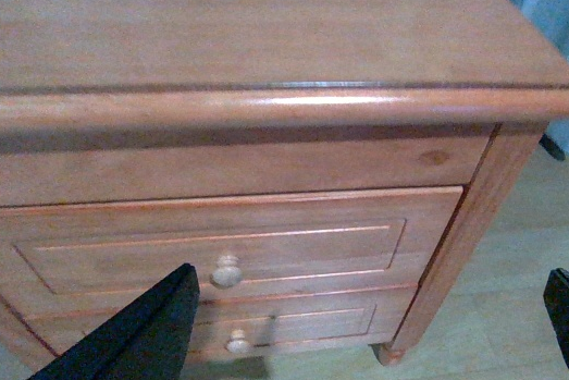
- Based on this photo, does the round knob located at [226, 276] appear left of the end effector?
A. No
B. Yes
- B.
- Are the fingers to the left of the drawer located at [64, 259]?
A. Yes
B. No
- B.
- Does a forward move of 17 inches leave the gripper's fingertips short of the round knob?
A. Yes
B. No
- B.
